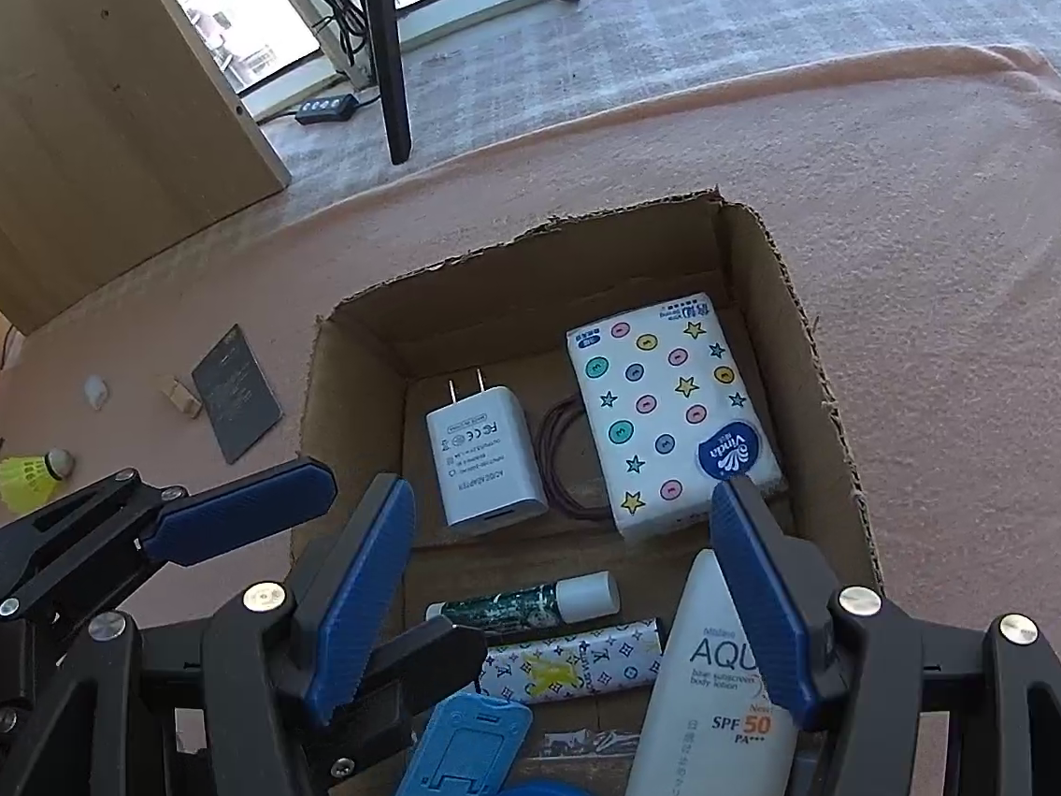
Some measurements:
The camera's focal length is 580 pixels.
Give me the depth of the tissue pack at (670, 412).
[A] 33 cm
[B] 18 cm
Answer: B
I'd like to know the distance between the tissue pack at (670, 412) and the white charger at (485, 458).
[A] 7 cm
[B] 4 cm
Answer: A
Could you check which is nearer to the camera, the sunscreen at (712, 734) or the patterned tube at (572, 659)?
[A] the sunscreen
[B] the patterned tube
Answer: A
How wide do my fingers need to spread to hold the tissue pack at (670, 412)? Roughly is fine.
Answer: 5 cm.
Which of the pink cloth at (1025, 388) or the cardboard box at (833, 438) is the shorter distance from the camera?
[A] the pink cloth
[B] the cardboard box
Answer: B
